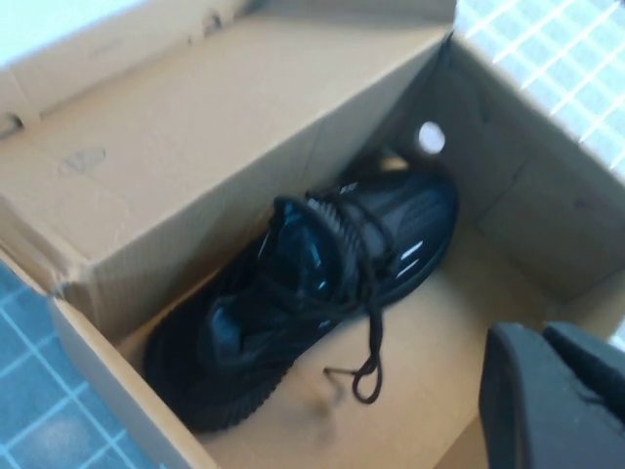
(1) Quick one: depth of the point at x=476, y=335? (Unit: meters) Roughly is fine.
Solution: 0.45 m
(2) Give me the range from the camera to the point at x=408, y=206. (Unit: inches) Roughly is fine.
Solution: 16 in
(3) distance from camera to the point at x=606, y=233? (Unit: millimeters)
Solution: 411 mm
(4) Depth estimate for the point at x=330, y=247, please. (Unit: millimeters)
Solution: 340 mm
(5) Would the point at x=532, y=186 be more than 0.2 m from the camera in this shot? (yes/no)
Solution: yes
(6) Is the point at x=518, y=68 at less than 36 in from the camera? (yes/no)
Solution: yes
